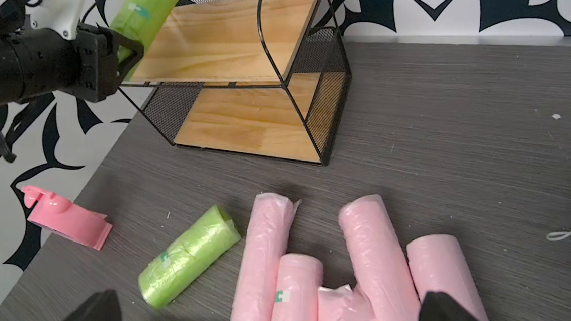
If the labelled pink roll at (379, 260) were nudged slightly leftward in the image, would it get farther sideways from the outermost green roll at (211, 235)?
Options: yes | no
=> no
Filling the blank in 'the labelled pink roll at (379, 260) is to the ___ of the outermost green roll at (211, 235)', which word makes it true, right or left?
Options: right | left
=> right
